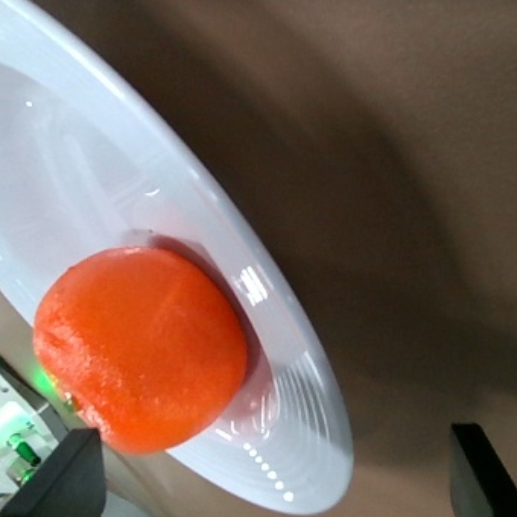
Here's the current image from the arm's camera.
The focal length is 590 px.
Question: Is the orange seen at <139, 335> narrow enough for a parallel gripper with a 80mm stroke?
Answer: yep

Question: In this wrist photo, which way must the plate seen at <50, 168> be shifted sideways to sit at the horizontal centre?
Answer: right

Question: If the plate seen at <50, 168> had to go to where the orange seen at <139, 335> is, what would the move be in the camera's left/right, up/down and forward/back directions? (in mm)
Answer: right by 46mm; down by 54mm; back by 43mm

